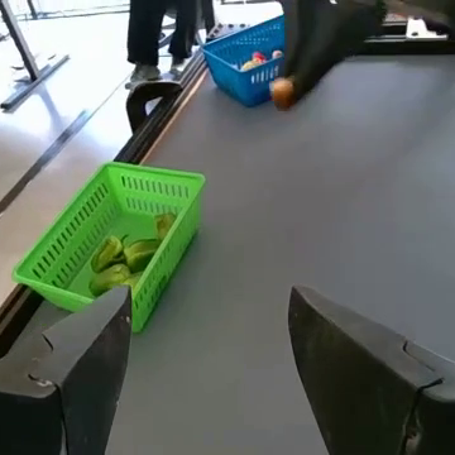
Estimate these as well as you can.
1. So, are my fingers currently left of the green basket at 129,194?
No
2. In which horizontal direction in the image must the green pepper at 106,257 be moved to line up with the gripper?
Right
